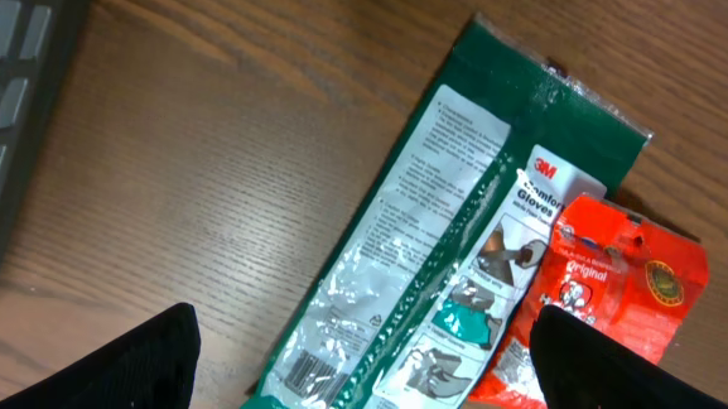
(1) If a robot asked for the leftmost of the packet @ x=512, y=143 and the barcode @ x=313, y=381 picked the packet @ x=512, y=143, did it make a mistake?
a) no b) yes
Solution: b
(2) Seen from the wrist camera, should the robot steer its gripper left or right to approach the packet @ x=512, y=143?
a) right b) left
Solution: a
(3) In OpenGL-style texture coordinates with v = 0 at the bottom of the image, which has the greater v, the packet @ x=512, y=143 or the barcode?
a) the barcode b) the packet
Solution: b
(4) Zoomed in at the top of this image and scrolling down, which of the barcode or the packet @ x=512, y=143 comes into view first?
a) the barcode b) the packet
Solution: b
